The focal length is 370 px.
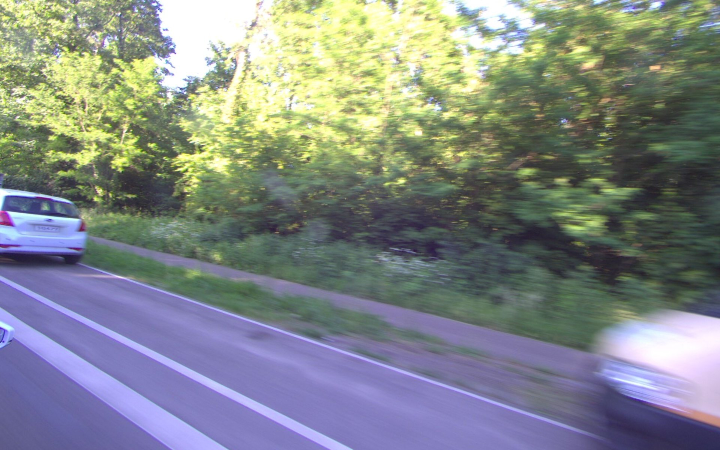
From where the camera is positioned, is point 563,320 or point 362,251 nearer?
point 563,320

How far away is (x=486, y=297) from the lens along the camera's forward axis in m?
8.83

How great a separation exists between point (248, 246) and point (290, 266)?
81.2 inches

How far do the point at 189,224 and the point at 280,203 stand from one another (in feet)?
12.8

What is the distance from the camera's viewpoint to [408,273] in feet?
32.1

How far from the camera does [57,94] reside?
71.1 feet

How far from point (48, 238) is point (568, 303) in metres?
10.9

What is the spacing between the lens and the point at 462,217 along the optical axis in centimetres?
1190

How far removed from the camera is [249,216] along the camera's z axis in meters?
14.1

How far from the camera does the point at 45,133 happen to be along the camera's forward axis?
23.6 meters

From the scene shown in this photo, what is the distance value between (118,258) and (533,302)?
35.8ft

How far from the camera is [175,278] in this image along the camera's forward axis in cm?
902

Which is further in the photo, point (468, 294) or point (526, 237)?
point (526, 237)

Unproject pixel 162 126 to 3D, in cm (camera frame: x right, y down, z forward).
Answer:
(-1461, -762, 2714)

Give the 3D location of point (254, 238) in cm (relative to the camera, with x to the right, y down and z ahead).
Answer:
(-344, 11, 1187)

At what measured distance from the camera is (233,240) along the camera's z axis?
1281 centimetres

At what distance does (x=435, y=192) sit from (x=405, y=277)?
2.31 m

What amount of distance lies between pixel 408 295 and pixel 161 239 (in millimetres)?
10097

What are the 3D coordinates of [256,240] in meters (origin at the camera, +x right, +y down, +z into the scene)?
(-3.76, 0.20, 13.22)

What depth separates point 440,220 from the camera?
1241 cm

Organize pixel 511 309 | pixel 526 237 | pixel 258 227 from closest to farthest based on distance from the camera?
pixel 511 309
pixel 526 237
pixel 258 227

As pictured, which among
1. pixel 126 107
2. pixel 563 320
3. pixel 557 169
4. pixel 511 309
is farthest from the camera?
pixel 126 107

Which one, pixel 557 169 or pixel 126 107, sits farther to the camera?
pixel 126 107
